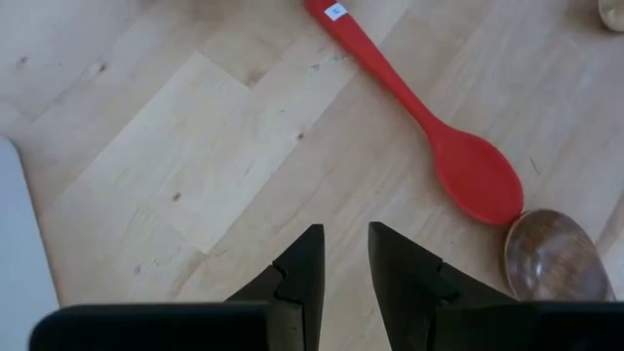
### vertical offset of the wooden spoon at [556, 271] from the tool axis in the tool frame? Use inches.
Shift 2 inches down.

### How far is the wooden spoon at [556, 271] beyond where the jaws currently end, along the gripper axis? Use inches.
Roughly 2 inches.

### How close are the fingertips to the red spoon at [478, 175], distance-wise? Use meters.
Something like 0.12 meters.

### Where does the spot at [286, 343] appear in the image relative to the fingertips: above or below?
The spot at [286, 343] appears below the fingertips in the image.

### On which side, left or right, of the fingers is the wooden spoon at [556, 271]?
Should be right.

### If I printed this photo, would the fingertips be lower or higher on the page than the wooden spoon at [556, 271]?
The fingertips are higher in the photo.

